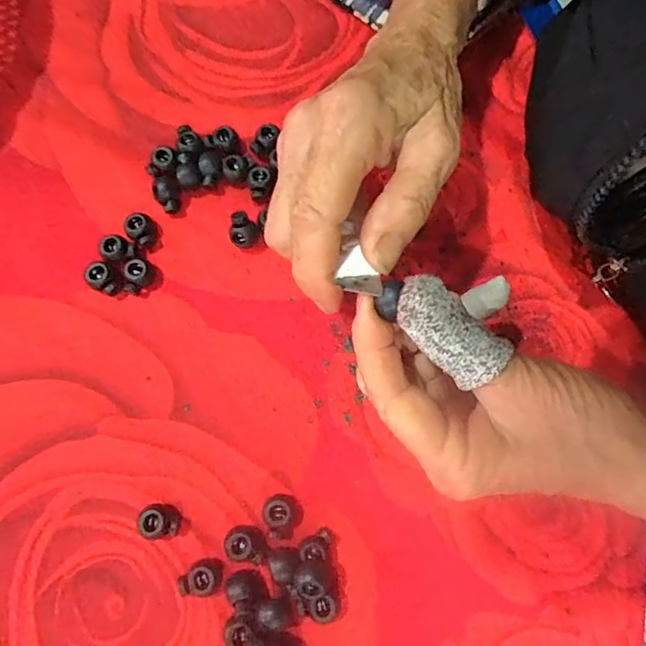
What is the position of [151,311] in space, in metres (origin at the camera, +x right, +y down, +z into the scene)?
(-0.091, -0.006, 0.256)

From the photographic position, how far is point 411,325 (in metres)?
0.177

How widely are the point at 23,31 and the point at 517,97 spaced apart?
306 mm

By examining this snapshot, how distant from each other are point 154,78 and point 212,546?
10.44 inches

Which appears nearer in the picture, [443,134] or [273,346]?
[443,134]

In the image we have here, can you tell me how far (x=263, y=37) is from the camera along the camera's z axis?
0.296 meters

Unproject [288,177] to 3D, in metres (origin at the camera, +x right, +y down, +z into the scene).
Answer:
(-0.013, -0.057, 0.190)

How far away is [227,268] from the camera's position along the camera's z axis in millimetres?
262

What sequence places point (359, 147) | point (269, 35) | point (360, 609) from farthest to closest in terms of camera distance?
1. point (269, 35)
2. point (360, 609)
3. point (359, 147)

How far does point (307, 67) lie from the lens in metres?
0.290

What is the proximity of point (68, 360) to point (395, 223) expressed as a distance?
182mm

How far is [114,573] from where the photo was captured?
226 millimetres

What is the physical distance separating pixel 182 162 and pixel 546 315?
0.696 ft

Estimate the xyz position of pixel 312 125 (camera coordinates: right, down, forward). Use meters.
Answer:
(-0.004, -0.074, 0.181)

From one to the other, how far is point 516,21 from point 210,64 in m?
0.183

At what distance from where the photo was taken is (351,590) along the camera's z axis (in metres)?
0.224

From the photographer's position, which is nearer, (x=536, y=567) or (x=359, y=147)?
(x=359, y=147)

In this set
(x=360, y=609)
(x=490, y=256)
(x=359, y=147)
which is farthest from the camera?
(x=490, y=256)

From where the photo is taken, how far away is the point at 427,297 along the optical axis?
0.570ft

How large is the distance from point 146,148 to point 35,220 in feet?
0.244

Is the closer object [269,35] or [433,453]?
[433,453]

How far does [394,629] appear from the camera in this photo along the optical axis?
0.721 ft

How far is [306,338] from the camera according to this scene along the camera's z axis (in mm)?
255
